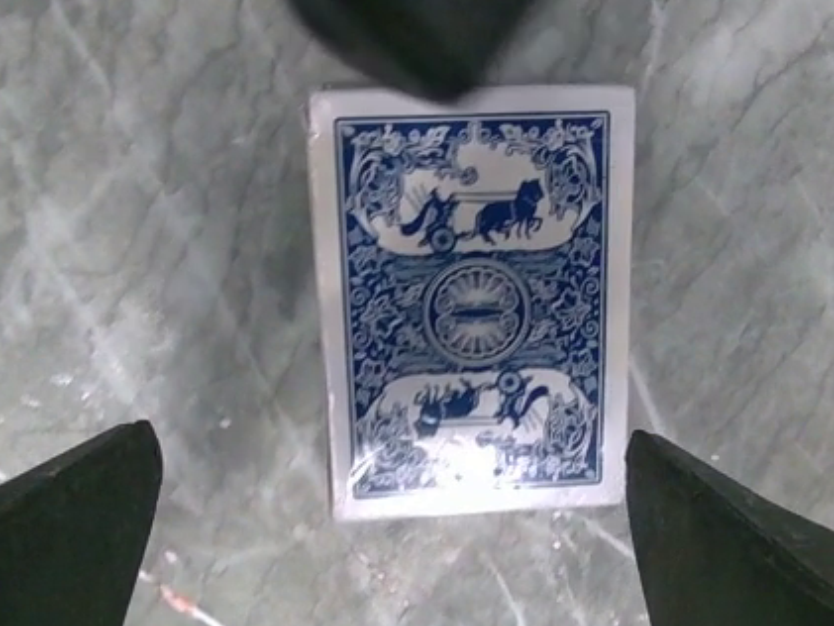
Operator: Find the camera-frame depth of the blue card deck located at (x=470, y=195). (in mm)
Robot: about 171 millimetres
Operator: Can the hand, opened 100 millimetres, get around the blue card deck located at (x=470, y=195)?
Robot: yes
